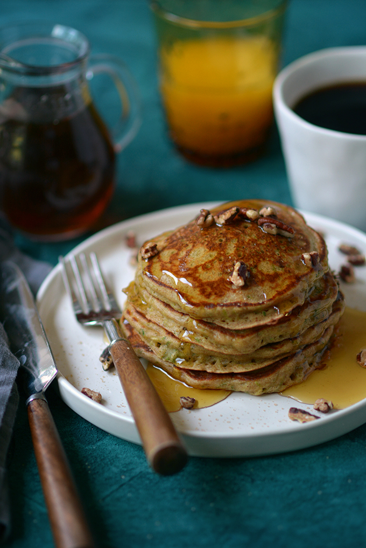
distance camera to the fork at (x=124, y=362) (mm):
400
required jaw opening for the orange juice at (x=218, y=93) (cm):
9
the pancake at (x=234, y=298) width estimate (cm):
11
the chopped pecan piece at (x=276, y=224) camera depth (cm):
42
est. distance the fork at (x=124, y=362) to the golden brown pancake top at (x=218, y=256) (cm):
7
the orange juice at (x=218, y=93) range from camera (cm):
59
